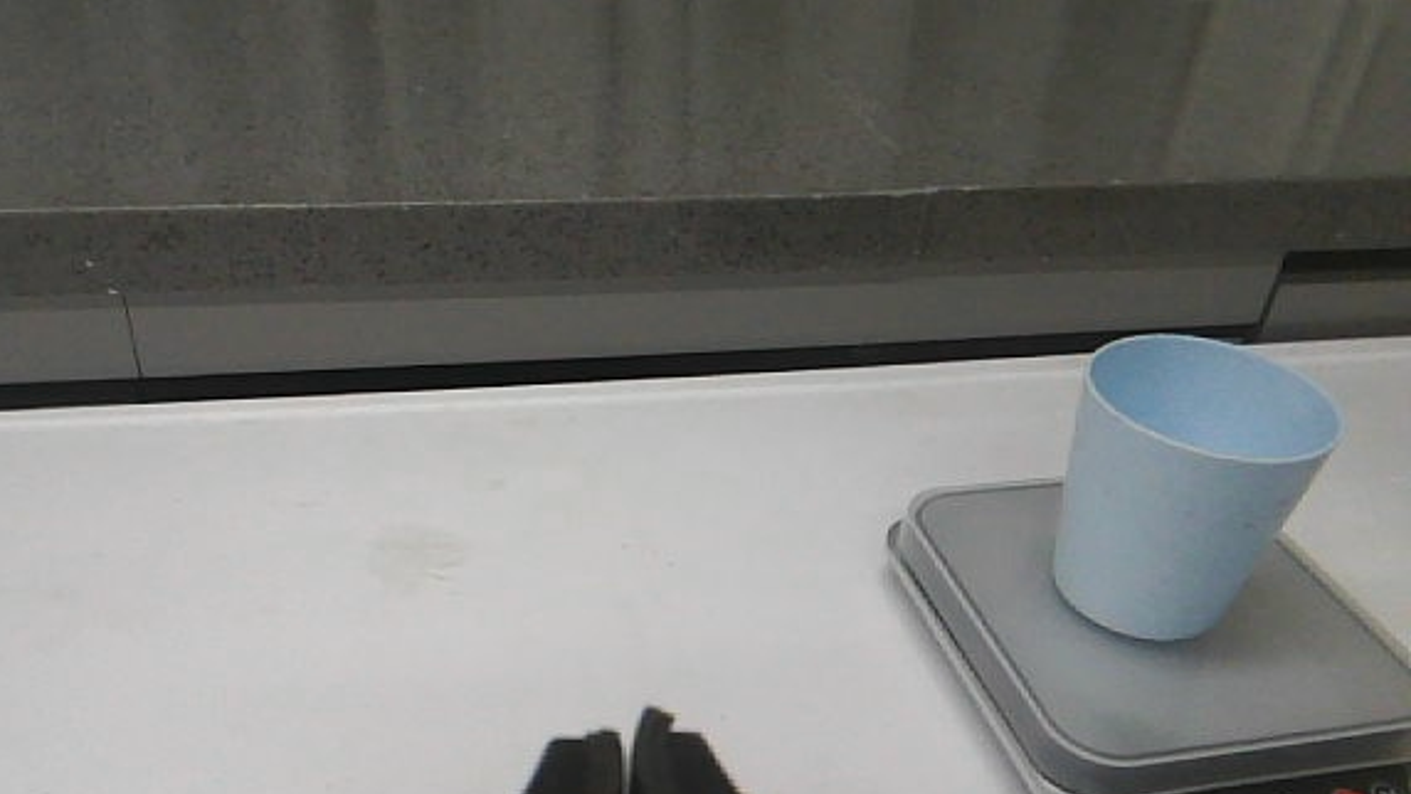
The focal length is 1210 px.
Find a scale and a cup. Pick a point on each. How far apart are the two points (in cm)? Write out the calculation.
Scale: at (1217, 775), depth ~ 38.2 cm
Cup: at (1182, 516), depth ~ 37.2 cm
Offset across the image ~ 8.2 cm
Depth offset = 38.2 - 37.2 = 1.0 cm
Total distance = sqrt(offset across the image**2 + depth offset**2) = sqrt(8.2**2 + 1.0**2) = 8.3 cm
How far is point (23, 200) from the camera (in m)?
0.513
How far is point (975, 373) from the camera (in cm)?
63.3
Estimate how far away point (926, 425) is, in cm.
58.9
